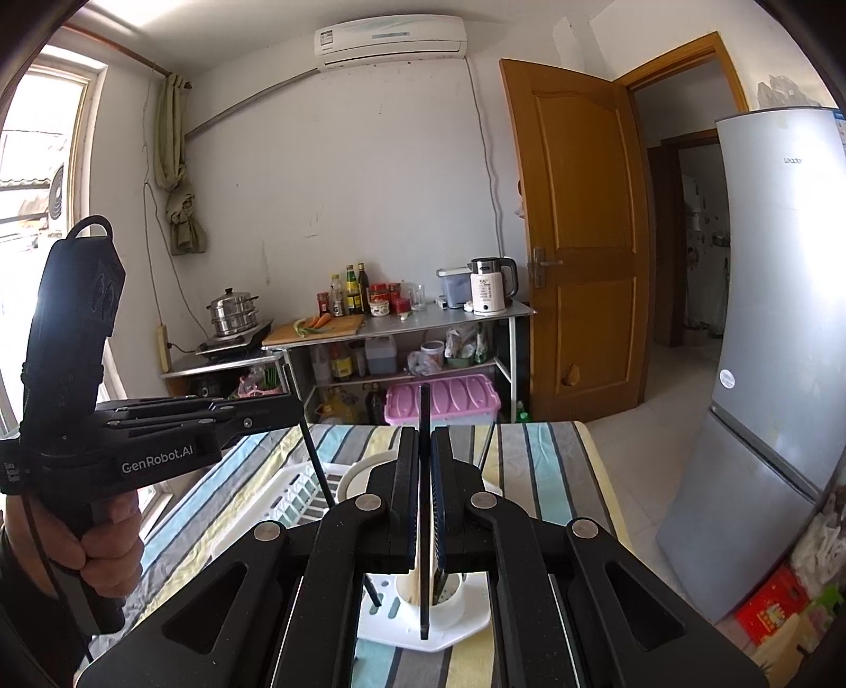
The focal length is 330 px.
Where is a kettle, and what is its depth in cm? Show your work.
Pixel: (489, 295)
Endpoints: (491, 257), (498, 314)
Span in the image = sqrt((498 - 491)^2 + (314 - 257)^2) = 57 px
True span ≈ 24.4 cm
Depth = focal length * true span / span in the image = 330 * 24.4 / 57 = 141.3 cm
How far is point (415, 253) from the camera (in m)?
1.682
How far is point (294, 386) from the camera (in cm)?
141.4
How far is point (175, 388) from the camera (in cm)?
138.1
